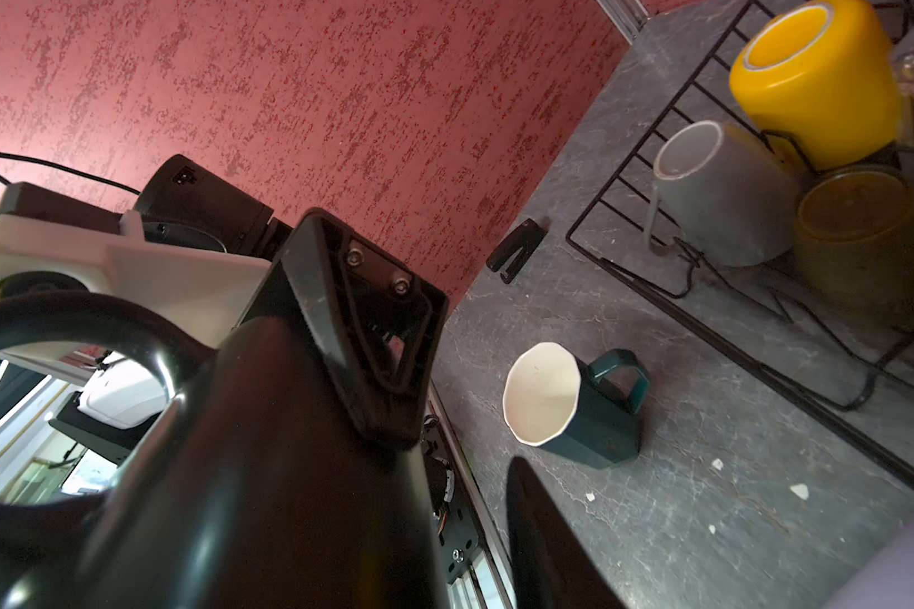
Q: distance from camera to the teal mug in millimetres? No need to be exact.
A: Along the camera's viewing axis, the teal mug is 361 mm out.
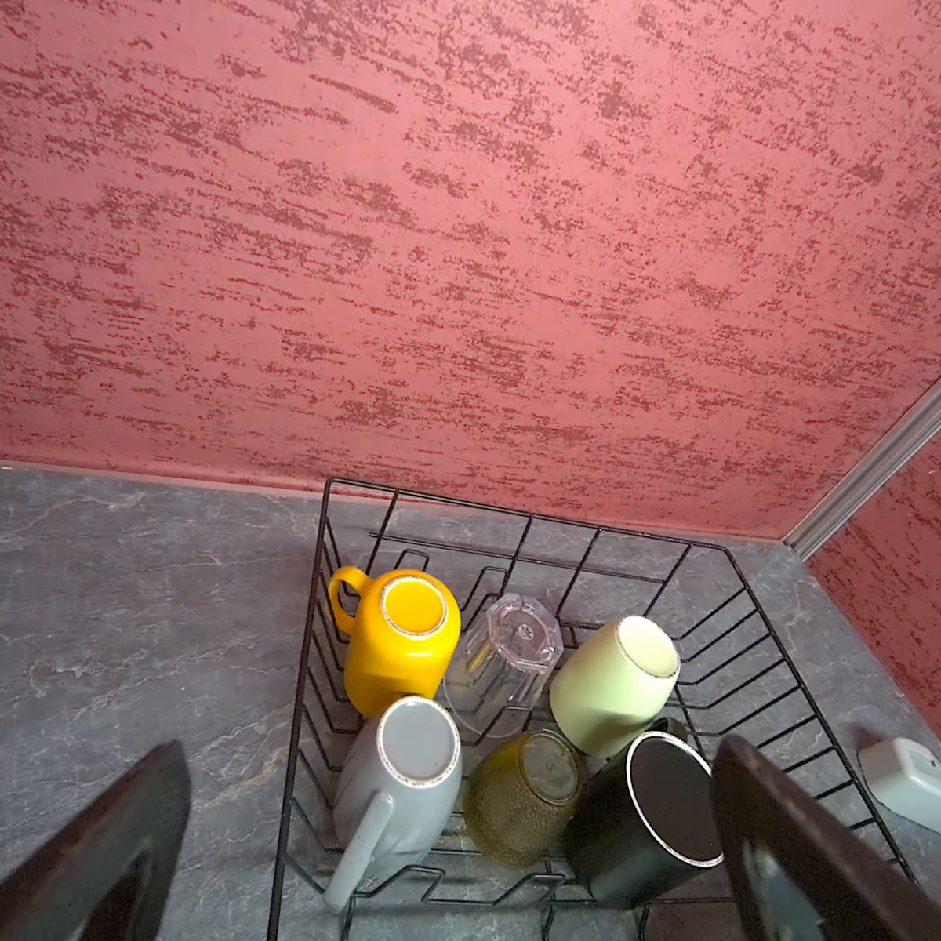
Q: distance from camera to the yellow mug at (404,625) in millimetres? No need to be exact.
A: Along the camera's viewing axis, the yellow mug at (404,625) is 384 mm out.
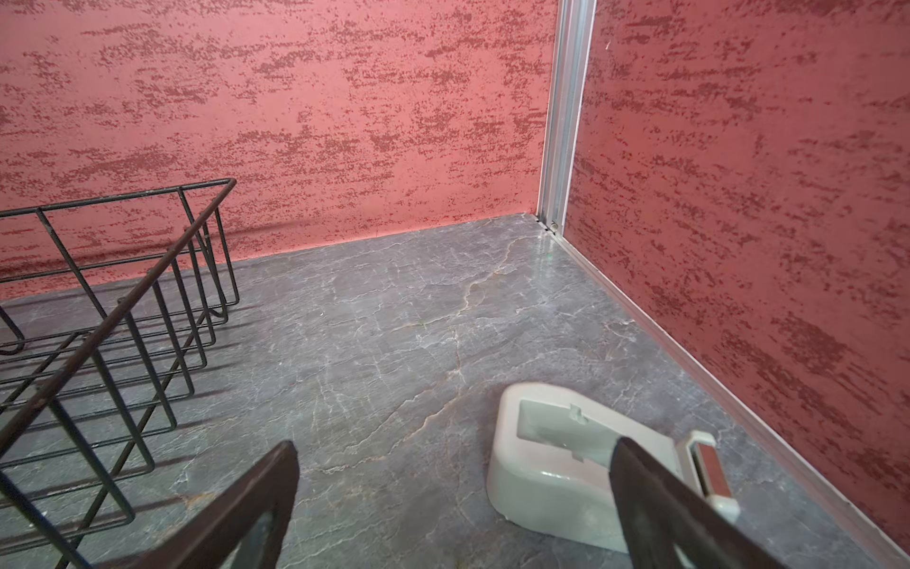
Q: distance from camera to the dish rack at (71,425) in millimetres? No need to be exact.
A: Along the camera's viewing axis, the dish rack is 135 mm out.
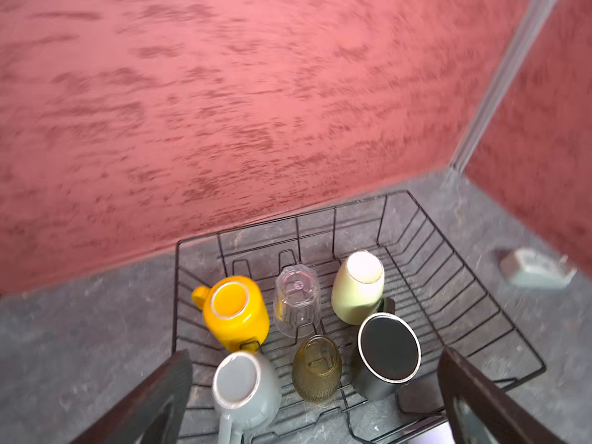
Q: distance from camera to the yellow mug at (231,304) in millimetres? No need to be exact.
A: Along the camera's viewing axis, the yellow mug at (231,304) is 337 mm out.
